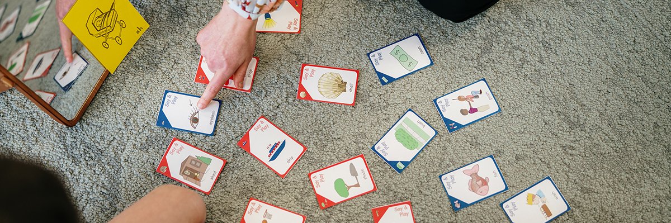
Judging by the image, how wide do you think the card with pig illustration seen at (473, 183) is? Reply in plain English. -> Side to side, the width of the card with pig illustration seen at (473, 183) is about 56mm.
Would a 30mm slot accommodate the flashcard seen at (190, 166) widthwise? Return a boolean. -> False
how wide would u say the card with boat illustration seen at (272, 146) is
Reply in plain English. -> The width across the card with boat illustration seen at (272, 146) works out to 54mm.
